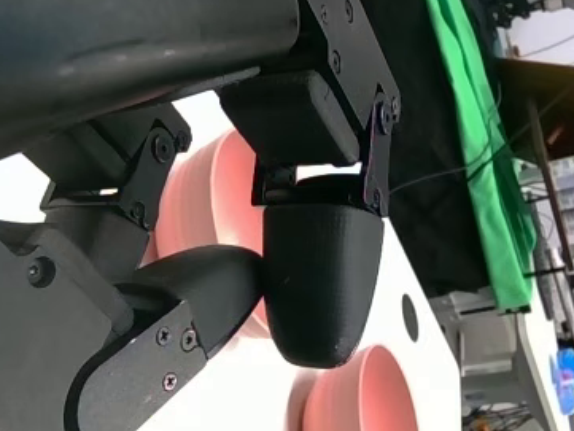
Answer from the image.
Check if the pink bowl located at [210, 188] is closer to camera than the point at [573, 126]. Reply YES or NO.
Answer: YES
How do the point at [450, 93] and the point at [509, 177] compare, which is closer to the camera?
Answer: The point at [450, 93]
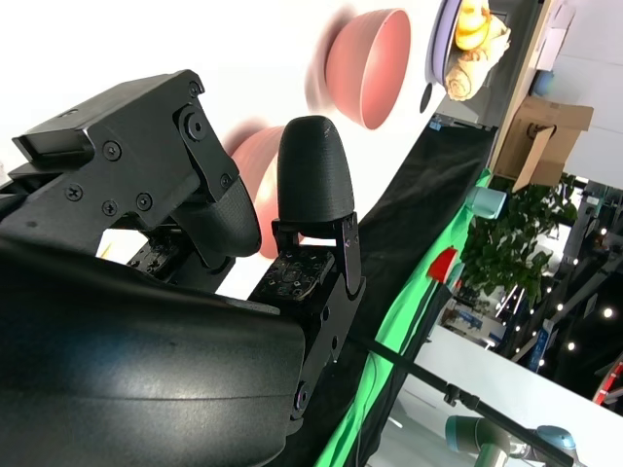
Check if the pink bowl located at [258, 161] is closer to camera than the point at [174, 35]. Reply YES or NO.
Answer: NO
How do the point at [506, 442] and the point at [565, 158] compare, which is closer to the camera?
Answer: The point at [506, 442]
